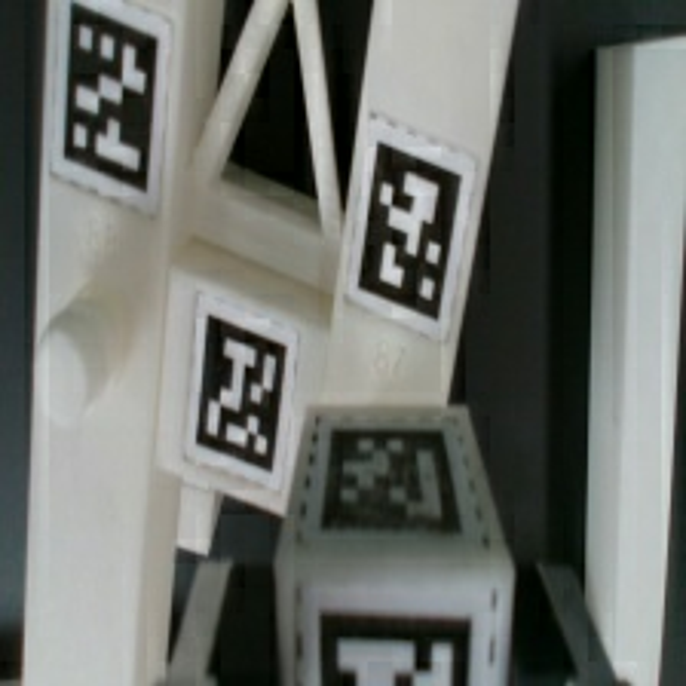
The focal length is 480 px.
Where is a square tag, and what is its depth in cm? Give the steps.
Pixel: (108, 133)
Edges: (55, 102), (162, 110)
Size in pixels = sqrt((162 - 55)^2 + (110 - 102)^2) = 107 px
Physical size: about 2.5 cm
Depth = focal length * physical size / size in pixels = 480 * 2.5 / 107 = 11.2 cm
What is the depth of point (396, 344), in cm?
12.2
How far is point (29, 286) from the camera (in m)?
0.218
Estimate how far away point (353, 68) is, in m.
0.201
